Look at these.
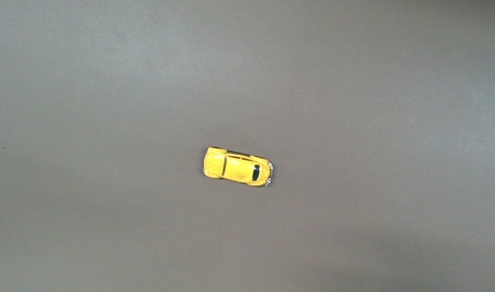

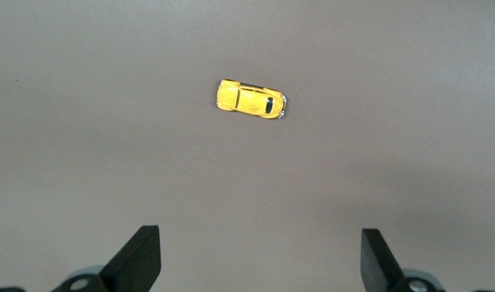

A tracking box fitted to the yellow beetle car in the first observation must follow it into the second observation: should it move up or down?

up

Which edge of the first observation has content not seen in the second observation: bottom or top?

top

